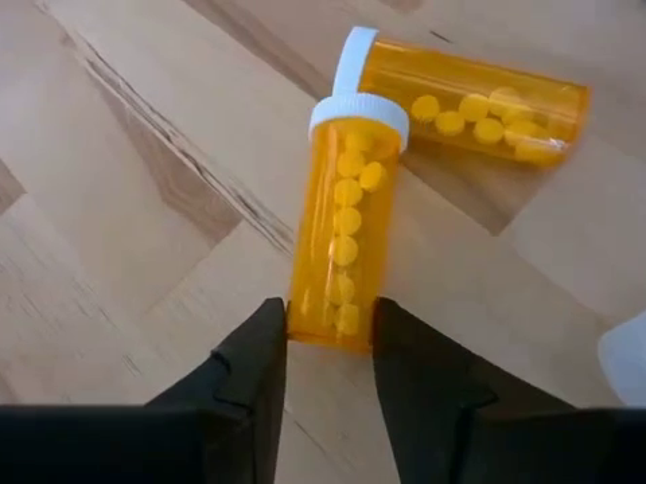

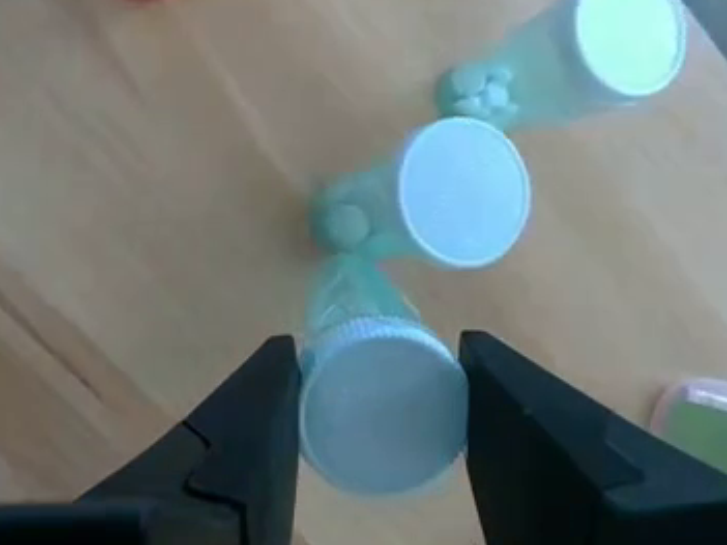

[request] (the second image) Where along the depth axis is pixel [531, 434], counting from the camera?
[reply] about 0.075 m
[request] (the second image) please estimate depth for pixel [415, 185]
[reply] about 0.114 m
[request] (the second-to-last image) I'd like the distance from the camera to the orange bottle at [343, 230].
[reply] about 0.104 m
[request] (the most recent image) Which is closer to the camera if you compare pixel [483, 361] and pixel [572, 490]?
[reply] pixel [572, 490]
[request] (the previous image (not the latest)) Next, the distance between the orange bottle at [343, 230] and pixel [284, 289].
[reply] about 0.028 m
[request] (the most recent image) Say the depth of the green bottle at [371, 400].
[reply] about 0.093 m
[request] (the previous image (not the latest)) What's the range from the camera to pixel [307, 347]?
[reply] about 0.116 m
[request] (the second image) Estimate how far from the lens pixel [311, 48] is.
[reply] about 0.171 m
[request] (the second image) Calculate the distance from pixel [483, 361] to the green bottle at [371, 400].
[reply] about 0.016 m
